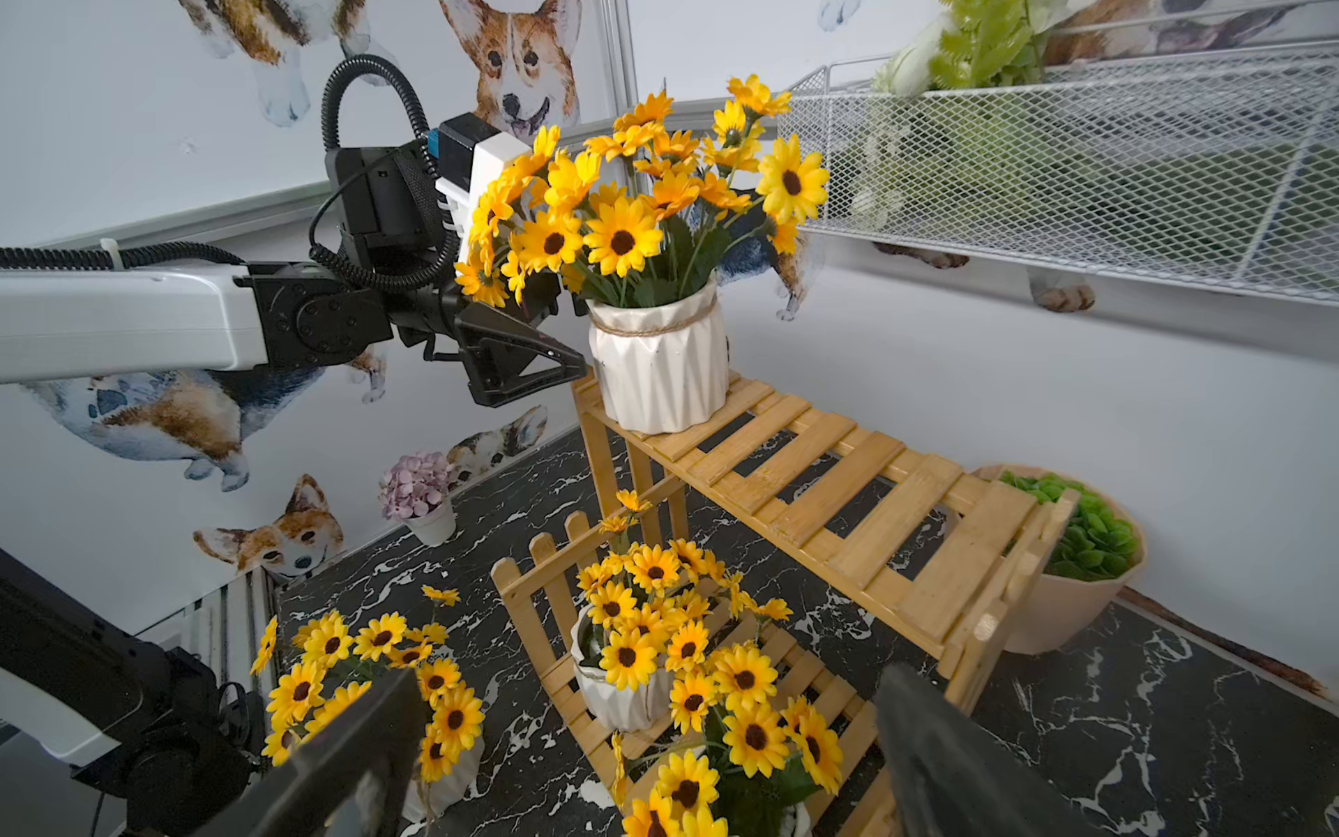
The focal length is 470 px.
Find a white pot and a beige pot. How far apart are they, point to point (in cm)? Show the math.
White pot: at (662, 373), depth ≈ 28.8 cm
Beige pot: at (1062, 605), depth ≈ 37.9 cm
Difference across the image ≈ 36.7 cm
Depth difference = 37.9 − 28.8 = 9.1 cm
Distance = √(difference across the image² + depth difference²) = √(36.7² + 9.1²) = 37.8 cm
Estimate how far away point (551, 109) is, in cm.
69.7
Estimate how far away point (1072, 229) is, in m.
0.32
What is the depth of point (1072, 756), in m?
0.38
